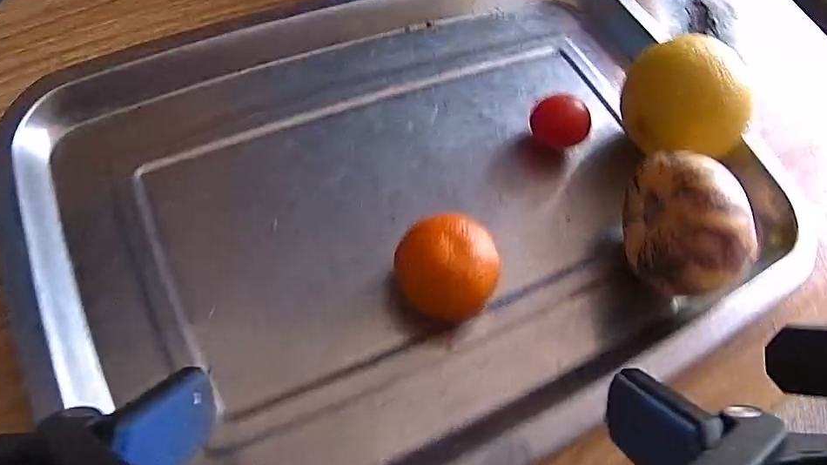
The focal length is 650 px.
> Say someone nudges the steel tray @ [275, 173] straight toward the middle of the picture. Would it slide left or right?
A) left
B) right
B)
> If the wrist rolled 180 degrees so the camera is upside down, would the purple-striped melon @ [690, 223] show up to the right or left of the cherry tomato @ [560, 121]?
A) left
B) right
A)
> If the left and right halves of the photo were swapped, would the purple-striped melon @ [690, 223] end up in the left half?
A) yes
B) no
A)
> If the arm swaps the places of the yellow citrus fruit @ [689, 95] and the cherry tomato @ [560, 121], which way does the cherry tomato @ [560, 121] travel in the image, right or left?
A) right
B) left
A)
